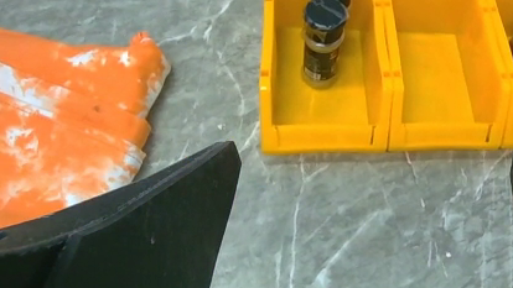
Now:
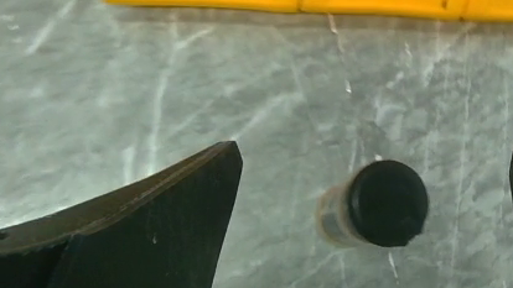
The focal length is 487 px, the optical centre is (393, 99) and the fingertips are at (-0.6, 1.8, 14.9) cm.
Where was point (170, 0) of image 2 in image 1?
[303, 150]
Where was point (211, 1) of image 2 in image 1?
[328, 149]
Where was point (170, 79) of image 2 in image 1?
[301, 203]
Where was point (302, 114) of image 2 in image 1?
[392, 224]
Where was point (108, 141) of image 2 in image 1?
[264, 248]
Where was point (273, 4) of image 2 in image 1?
[368, 148]
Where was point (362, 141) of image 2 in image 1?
[435, 242]
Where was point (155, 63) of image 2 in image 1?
[292, 192]
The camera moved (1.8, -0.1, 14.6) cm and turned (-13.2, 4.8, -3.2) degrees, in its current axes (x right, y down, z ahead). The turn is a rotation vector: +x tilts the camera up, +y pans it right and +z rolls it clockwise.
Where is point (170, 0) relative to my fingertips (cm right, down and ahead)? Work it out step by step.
Match in image 1: (303, 150)
Lens distortion: small
Corrected for the turn = (303, 150) rotated by (13.2, -4.8, 3.2) degrees = (260, 31)
Parallax in x = 260 - 170 = 90 px
Pixels from centre = 260 - 393 = -133 px
Depth = (focal length · move right - pixels from centre · move ahead) / parallax = (487 · 1.8 - (-133) · 14.6) / 90 = (876.6 - (-1941.8)) / 90 = 2818.4 / 90 = 31.3 cm
Right of the camera ≈ -14.5 cm
Down from the camera ≈ -6.4 cm
Offset = (right, down, depth) - fingertips = (-14.5, -6.4, 31.3) - (-0.6, 1.8, 14.9) = (-13.9, -8.2, 16.4) cm
Between the fingers? no
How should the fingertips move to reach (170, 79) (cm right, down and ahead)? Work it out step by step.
Match in image 1: (301, 203)
Lens distortion: small
Corrected for the turn = (301, 203) rotated by (13.2, -4.8, 3.2) degrees = (258, 84)
Parallax in x = 258 - 170 = 88 px
Pixels from centre = 258 - 393 = -135 px
Depth = (focal length · move right - pixels from centre · move ahead) / parallax = (487 · 1.8 - (-135) · 14.6) / 88 = (876.6 - (-1971)) / 88 = 2847.6 / 88 = 32.4 cm
Right of the camera ≈ -15.0 cm
Down from the camera ≈ -1.3 cm
Offset = (right, down, depth) - fingertips = (-15.0, -1.3, 32.4) - (-0.6, 1.8, 14.9) = (-14.4, -3.1, 17.5) cm
Between the fingers? no
